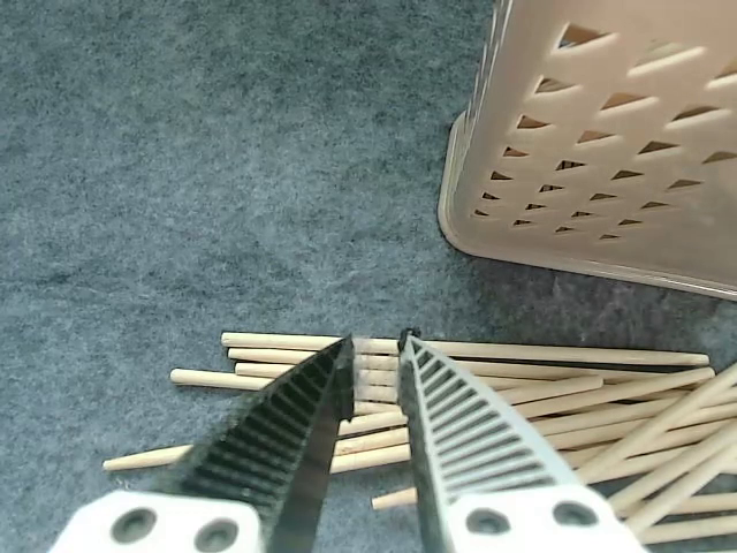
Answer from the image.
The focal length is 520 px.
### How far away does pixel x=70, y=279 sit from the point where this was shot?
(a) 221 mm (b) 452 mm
a

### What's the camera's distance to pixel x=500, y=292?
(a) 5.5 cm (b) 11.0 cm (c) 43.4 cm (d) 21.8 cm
d

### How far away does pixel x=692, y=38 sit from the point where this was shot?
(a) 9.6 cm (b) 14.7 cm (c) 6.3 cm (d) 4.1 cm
a

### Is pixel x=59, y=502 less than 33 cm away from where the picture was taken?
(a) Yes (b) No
a

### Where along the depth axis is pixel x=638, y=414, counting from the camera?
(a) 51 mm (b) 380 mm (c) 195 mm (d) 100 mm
c

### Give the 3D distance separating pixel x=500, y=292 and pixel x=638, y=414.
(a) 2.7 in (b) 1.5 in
a

